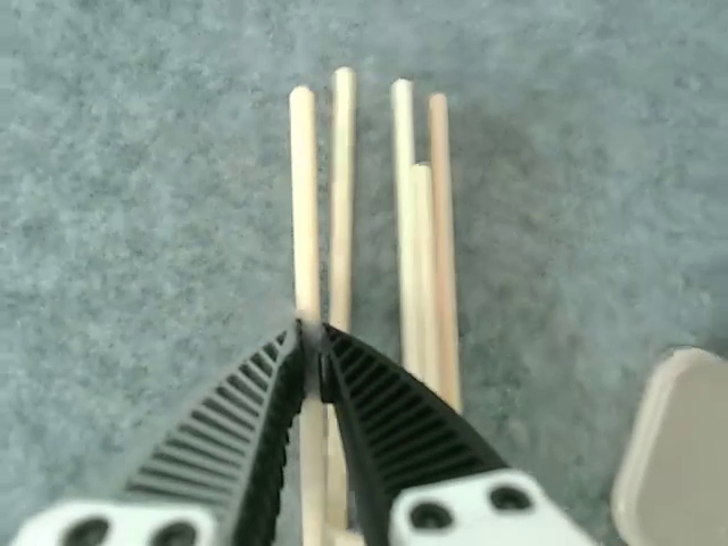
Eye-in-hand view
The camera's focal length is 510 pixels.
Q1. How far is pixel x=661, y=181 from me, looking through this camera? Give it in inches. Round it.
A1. About 7 inches.

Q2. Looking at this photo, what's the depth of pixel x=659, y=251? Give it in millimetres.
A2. It's about 183 millimetres away.

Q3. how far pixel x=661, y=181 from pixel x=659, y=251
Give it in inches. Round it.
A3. Around 1 inch, point to point.

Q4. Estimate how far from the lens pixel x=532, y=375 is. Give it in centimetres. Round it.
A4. It's roughly 17 centimetres from the lens.

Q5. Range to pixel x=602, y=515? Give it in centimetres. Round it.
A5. Roughly 17 centimetres.

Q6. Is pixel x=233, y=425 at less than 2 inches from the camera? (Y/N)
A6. N

